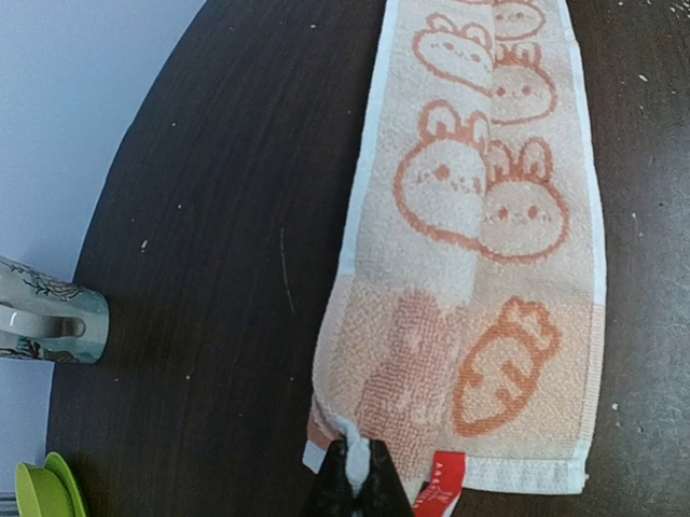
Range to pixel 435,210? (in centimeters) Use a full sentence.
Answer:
Looking through the camera, pixel 435,210 is about 16.7 cm away.
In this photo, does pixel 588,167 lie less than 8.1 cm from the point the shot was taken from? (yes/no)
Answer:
No.
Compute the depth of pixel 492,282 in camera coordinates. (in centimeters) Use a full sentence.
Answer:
Relative to the camera, pixel 492,282 sits at a depth of 15.6 cm.
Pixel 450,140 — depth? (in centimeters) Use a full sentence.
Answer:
The z-distance from the camera to pixel 450,140 is 17.5 cm.
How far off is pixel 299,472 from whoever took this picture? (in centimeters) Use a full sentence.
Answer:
Along the camera's viewing axis, pixel 299,472 is 17.4 cm out.
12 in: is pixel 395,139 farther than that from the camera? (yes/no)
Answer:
No.
